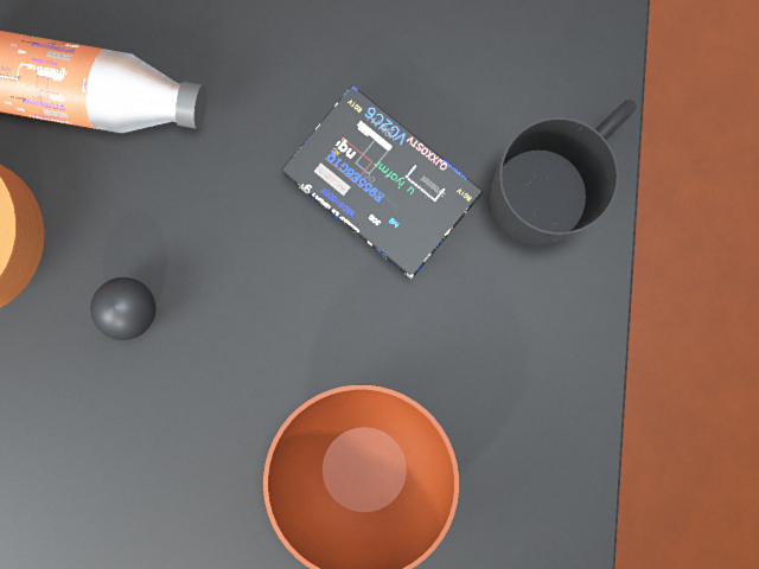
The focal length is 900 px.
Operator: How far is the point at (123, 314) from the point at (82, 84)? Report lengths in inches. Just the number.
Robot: 6
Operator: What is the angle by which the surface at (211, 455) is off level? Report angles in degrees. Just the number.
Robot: 0
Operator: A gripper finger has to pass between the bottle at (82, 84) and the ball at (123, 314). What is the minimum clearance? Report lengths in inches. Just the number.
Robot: 4
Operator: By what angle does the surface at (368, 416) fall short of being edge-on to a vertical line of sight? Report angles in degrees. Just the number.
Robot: 43
